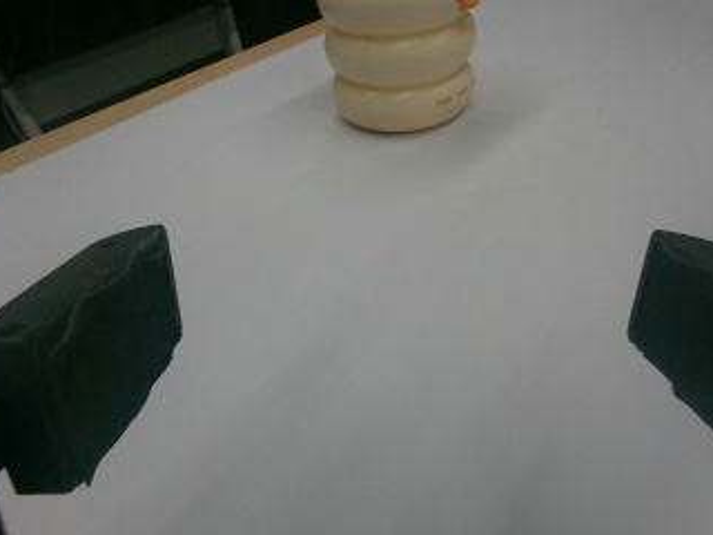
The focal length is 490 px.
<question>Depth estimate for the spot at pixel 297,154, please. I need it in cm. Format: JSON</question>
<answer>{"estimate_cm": 33.7}</answer>
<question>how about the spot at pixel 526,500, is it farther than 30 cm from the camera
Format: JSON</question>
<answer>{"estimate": false}</answer>
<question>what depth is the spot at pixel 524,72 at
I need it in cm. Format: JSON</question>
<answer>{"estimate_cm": 39.2}</answer>
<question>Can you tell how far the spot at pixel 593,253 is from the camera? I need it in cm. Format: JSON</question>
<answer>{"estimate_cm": 23.2}</answer>
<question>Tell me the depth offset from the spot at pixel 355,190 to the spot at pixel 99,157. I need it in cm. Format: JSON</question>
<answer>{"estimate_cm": 7.7}</answer>
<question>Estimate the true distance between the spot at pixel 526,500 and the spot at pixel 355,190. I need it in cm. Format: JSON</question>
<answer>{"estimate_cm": 19.6}</answer>
